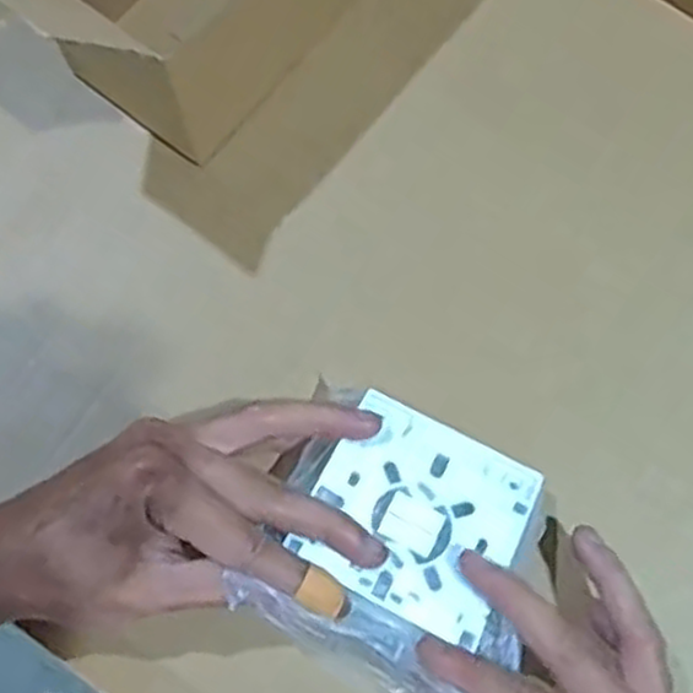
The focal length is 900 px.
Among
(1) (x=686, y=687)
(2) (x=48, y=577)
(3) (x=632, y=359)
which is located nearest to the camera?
(2) (x=48, y=577)

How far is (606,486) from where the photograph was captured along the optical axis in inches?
16.58

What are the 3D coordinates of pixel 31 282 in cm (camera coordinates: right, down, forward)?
(-15.9, -3.2, 45.1)

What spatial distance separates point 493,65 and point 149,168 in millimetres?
187

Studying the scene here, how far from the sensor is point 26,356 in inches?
17.20

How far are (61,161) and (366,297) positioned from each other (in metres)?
0.174

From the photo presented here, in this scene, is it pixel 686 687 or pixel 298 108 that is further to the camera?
pixel 298 108

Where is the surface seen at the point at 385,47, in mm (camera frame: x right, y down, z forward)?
(21, -157, 475)

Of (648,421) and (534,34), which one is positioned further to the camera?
(534,34)

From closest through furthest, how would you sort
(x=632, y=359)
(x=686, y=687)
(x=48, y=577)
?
(x=48, y=577) → (x=686, y=687) → (x=632, y=359)

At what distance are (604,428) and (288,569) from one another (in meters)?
0.174

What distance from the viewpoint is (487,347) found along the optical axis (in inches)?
17.50

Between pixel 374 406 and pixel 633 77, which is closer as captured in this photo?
pixel 374 406

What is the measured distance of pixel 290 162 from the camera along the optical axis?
459 millimetres

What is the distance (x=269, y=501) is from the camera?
0.359m

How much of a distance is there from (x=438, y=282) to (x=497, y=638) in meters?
0.175

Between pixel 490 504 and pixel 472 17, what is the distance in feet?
0.843

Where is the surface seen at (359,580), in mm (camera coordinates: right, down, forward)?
(5, 94, 362)

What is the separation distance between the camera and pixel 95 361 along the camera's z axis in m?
0.434

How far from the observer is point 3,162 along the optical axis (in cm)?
46.4

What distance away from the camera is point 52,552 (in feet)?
1.119

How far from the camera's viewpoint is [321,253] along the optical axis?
451 mm

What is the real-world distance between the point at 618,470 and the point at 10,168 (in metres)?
0.339
